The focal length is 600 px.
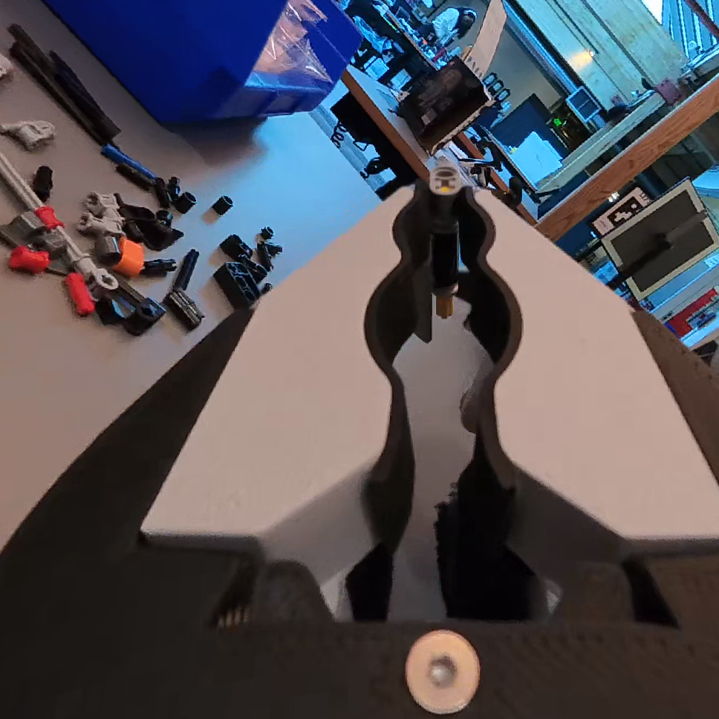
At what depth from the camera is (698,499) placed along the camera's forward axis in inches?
2.57

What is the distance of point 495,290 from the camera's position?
9.7 centimetres

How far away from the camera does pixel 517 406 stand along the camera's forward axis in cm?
7.8

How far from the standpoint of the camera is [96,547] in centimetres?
7.2

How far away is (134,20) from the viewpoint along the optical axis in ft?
0.996

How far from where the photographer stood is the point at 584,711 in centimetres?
5.0

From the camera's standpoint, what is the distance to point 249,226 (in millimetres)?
339
